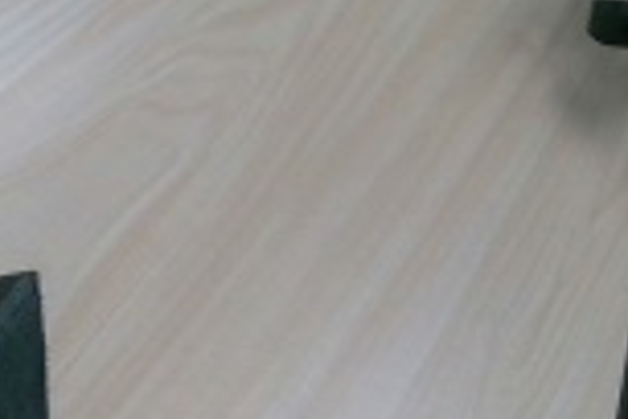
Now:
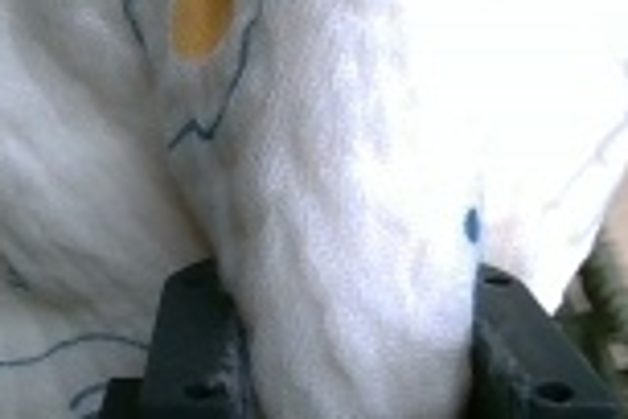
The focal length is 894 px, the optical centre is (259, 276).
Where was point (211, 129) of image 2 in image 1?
out of view
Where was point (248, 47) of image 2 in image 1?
out of view
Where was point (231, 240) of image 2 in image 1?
out of view
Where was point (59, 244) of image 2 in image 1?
out of view
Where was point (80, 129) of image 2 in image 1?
out of view
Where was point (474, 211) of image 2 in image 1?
out of view
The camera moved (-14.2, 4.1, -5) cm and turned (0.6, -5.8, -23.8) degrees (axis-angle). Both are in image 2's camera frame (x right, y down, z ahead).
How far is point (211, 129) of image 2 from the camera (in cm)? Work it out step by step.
In image 1: out of view, so can't triangulate
Estimated depth ≈ 9.1 cm
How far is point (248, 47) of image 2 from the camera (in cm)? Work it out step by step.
In image 1: out of view, so can't triangulate
Estimated depth ≈ 8.6 cm
